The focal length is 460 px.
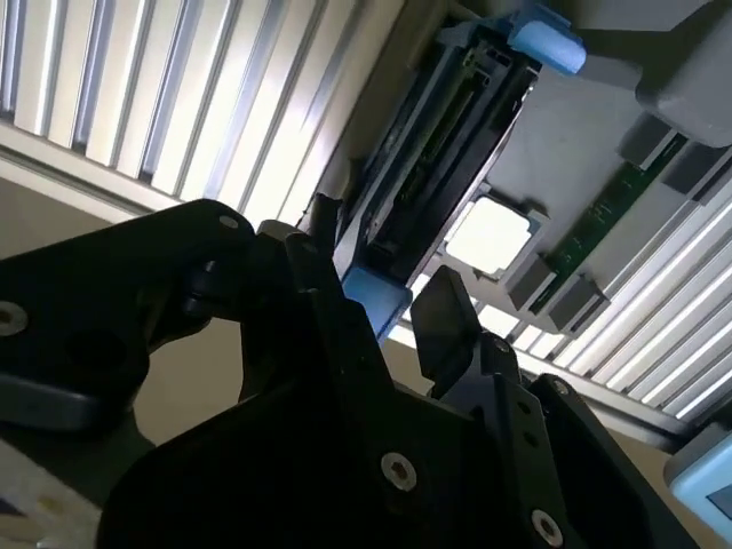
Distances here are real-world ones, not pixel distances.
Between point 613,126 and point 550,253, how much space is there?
0.275 ft

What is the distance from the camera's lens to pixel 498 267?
0.292 metres

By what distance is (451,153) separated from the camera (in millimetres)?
119

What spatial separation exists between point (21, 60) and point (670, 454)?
574 mm

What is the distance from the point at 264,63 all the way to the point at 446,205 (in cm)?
17.5

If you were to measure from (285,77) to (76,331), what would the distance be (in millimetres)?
220

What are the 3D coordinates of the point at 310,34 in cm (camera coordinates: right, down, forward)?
(-2.9, -12.7, 24.1)

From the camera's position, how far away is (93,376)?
0.062 m

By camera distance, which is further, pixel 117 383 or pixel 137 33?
pixel 137 33

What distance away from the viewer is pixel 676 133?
0.779 ft

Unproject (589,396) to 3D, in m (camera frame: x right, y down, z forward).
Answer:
(0.187, 0.103, 0.374)

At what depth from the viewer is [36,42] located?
24.8 cm

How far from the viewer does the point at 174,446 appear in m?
0.063

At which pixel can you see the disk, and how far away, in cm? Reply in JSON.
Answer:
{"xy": [440, 149], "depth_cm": 11.9}

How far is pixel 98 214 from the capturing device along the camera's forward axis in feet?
0.994

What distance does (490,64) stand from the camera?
0.357ft

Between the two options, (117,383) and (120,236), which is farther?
(120,236)

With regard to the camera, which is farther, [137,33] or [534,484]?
[137,33]
